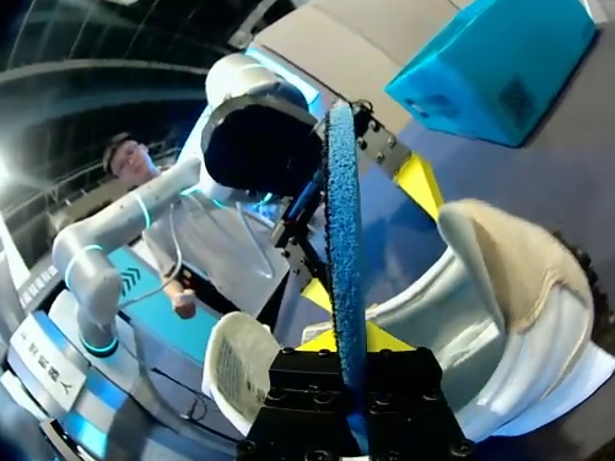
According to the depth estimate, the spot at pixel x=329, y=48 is 161.4 centimeters from the camera.
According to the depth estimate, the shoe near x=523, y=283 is 4.9 centimeters from the camera.
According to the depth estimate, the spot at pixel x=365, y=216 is 57.0 centimeters from the camera.
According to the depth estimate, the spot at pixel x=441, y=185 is 33.0 centimeters from the camera.
